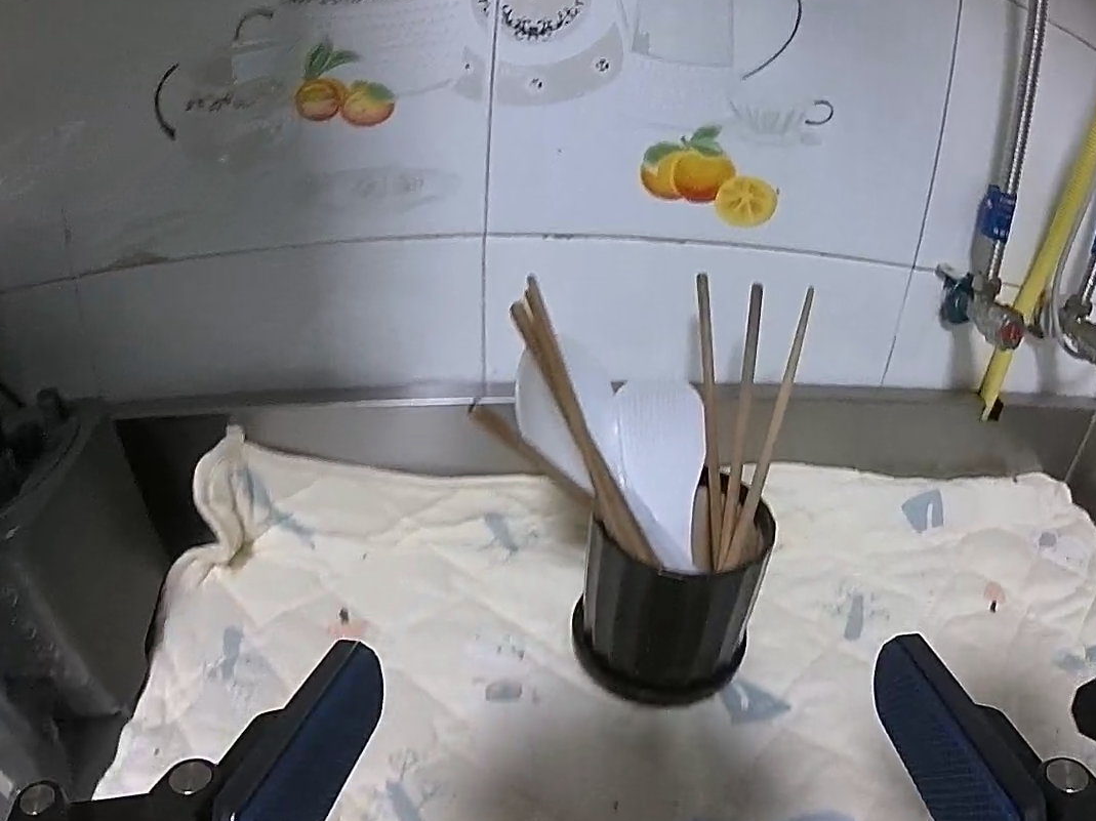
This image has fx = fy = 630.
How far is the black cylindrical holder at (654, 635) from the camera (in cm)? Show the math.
Real size ≈ 9.5 cm
Opposite edges: (586, 580), (751, 610)
Size in pixels = √((751 - 586)² + (610 - 580)²) = 168 px
Depth = focal length · real size / size in pixels = 630 · 9.5 / 168 = 35.6 cm
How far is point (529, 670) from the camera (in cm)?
37.7
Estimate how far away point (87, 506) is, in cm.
27.4
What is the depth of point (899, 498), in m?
0.515
